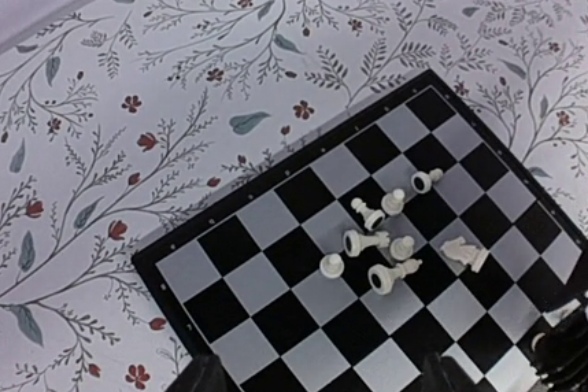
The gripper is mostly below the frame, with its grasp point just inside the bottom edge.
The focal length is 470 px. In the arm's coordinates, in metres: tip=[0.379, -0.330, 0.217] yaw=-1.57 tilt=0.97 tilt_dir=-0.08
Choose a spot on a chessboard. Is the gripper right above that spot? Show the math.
Chessboard: at (321, 354)
Where the gripper would land: (289, 381)
Error right in the image ~ 0.020 m
Error up in the image ~ 0.018 m
Image right, in the arm's axes = (cos(yaw), sin(yaw)) = (cos(-1.57), sin(-1.57)) = (0.001, -1.000)
Image up, in the arm's axes = (-sin(yaw), cos(yaw)) = (1.000, 0.001)
Move = error right * image right + error up * image up = 0.020 * (0.001, -1.000) + 0.018 * (1.000, 0.001) = (0.018, -0.020) m
Goal = tip + move = (0.379, -0.330) + (0.018, -0.020) = (0.397, -0.350) m
Length of the move = sqrt(0.018**2 + (-0.020)**2) = 0.027 m
Lined up (within 0.02 m)? 0.027 >= 0.02, so no
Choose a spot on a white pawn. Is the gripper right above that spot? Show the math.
White pawn: at (358, 243)
Where the gripper would land: (289, 381)
Error right in the image ~ 0.042 m
Error up in the image ~ 0.088 m
Image right, in the arm's axes = (cos(yaw), sin(yaw)) = (cos(-1.57), sin(-1.57)) = (0.001, -1.000)
Image up, in the arm's axes = (-sin(yaw), cos(yaw)) = (1.000, 0.001)
Move = error right * image right + error up * image up = 0.042 * (0.001, -1.000) + 0.088 * (1.000, 0.001) = (0.088, -0.042) m
Goal = tip + move = (0.379, -0.330) + (0.088, -0.042) = (0.467, -0.372) m
Length of the move = sqrt(0.088**2 + (-0.042)**2) = 0.098 m
Lined up (within 0.02 m)? 0.098 >= 0.02, so no
